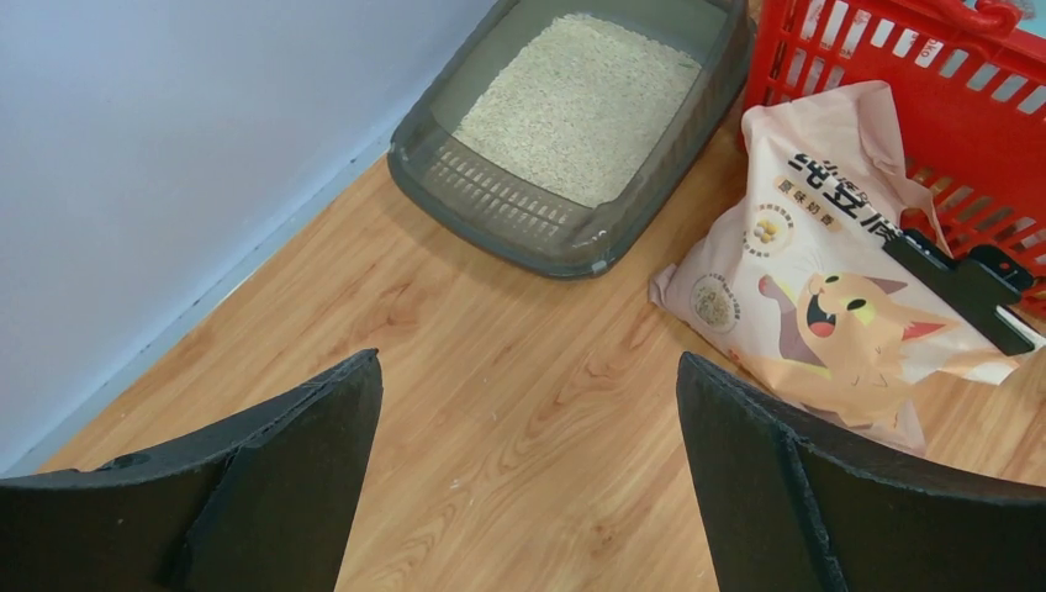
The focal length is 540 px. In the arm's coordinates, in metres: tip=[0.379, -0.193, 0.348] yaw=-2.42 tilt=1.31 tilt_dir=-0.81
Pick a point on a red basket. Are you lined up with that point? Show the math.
Red basket: at (960, 64)
Going straight down, the gripper lands at: (582, 478)
Error right in the picture ≈ 0.248 m
Error up in the picture ≈ 0.218 m
Picture right, in the arm's axes = (cos(yaw), sin(yaw)) = (cos(-2.42), sin(-2.42)) = (-0.751, -0.661)
Picture up, in the arm's axes = (-sin(yaw), cos(yaw)) = (0.661, -0.751)
Move = error right × picture right + error up × picture up = 0.248 × (-0.751, -0.661) + 0.218 × (0.661, -0.751) = (-0.042, -0.328) m
Target = tip + move = (0.379, -0.193) + (-0.042, -0.328) = (0.337, -0.521) m
Distance to move = √((-0.042)² + (-0.328)²) = 0.331 m
Lined up (within 0.02 m)? 0.331 ≥ 0.02, so no
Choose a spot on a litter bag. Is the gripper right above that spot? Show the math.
Litter bag: at (790, 289)
Going straight down, the gripper lands at: (582, 478)
Error right in the picture ≈ 0.162 m
Error up in the picture ≈ 0.122 m
Picture right, in the arm's axes = (cos(yaw), sin(yaw)) = (cos(-2.42), sin(-2.42)) = (-0.751, -0.661)
Picture up, in the arm's axes = (-sin(yaw), cos(yaw)) = (0.661, -0.751)
Move = error right × picture right + error up × picture up = 0.162 × (-0.751, -0.661) + 0.122 × (0.661, -0.751) = (-0.041, -0.199) m
Target = tip + move = (0.379, -0.193) + (-0.041, -0.199) = (0.338, -0.392) m
Distance to move = √((-0.041)² + (-0.199)²) = 0.203 m
Lined up (within 0.02 m)? 0.203 ≥ 0.02, so no
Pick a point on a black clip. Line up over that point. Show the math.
Black clip: at (978, 283)
Going straight down, the gripper lands at: (582, 478)
Error right in the picture ≈ 0.250 m
Error up in the picture ≈ 0.095 m
Picture right, in the arm's axes = (cos(yaw), sin(yaw)) = (cos(-2.42), sin(-2.42)) = (-0.751, -0.661)
Picture up, in the arm's axes = (-sin(yaw), cos(yaw)) = (0.661, -0.751)
Move = error right × picture right + error up × picture up = 0.250 × (-0.751, -0.661) + 0.095 × (0.661, -0.751) = (-0.125, -0.237) m
Target = tip + move = (0.379, -0.193) + (-0.125, -0.237) = (0.254, -0.430) m
Distance to move = √((-0.125)² + (-0.237)²) = 0.268 m
Lined up to begin with (within 0.02 m)? 0.268 ≥ 0.02, so no
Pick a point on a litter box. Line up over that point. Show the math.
Litter box: at (554, 204)
Going straight down, the gripper lands at: (582, 478)
Error right in the picture ≈ -0.014 m
Error up in the picture ≈ 0.224 m
Picture right, in the arm's axes = (cos(yaw), sin(yaw)) = (cos(-2.42), sin(-2.42)) = (-0.751, -0.661)
Picture up, in the arm's axes = (-sin(yaw), cos(yaw)) = (0.661, -0.751)
Move = error right × picture right + error up × picture up = -0.014 × (-0.751, -0.661) + 0.224 × (0.661, -0.751) = (0.159, -0.159) m
Target = tip + move = (0.379, -0.193) + (0.159, -0.159) = (0.538, -0.352) m
Distance to move = √(0.159² + (-0.159)²) = 0.225 m
Lined up to begin with (within 0.02 m)? 0.225 ≥ 0.02, so no
